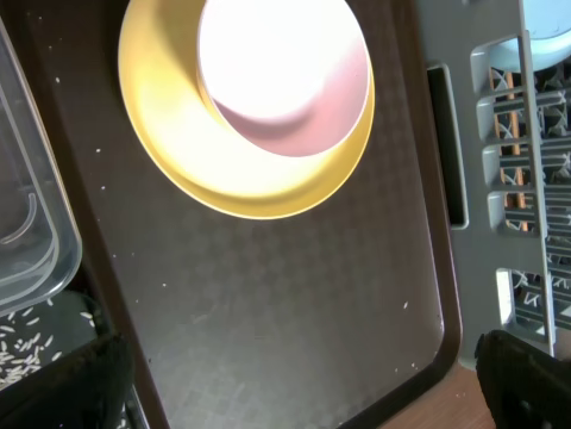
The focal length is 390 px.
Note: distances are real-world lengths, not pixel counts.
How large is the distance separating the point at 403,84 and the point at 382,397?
0.958ft

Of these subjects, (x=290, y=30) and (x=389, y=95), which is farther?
(x=389, y=95)

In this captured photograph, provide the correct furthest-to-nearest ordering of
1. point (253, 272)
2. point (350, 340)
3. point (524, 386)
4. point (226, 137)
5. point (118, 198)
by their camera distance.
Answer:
point (350, 340) → point (253, 272) → point (226, 137) → point (118, 198) → point (524, 386)

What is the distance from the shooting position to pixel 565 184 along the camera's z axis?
43.9 cm

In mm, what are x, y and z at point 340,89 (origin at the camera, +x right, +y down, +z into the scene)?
(40, -90, 278)

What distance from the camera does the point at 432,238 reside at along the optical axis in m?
0.370

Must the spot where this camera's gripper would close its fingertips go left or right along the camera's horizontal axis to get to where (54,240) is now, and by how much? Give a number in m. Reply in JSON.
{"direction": "left", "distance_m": 0.087}

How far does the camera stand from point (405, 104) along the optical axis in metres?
0.348

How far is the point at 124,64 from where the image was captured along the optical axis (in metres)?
0.228

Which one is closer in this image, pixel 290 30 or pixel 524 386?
pixel 524 386

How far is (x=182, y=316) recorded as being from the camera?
27.0cm

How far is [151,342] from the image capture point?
262mm

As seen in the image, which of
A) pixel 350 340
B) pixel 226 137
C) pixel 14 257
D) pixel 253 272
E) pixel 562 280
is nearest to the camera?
pixel 14 257

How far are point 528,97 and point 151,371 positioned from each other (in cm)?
32.9

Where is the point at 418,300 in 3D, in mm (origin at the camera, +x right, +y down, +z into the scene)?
(130, 84, 371)

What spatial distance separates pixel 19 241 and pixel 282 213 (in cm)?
15.9

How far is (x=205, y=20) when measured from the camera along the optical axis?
221 millimetres

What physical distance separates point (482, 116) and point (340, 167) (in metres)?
0.127

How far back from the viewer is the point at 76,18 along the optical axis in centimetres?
23.0

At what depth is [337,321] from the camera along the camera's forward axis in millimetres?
331

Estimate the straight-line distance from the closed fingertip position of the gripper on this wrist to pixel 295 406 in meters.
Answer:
0.255

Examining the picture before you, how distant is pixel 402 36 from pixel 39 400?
36.3 centimetres

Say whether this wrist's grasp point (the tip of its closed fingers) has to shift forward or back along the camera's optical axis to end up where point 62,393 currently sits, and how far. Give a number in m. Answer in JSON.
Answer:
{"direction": "back", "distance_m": 0.024}

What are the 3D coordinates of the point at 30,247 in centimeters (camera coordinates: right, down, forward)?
(-14.4, 1.8, 22.3)

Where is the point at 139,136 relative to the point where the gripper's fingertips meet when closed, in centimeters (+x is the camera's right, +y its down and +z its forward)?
(-8.9, -8.0, 13.6)

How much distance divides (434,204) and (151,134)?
0.257 metres

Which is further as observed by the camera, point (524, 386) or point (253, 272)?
point (253, 272)
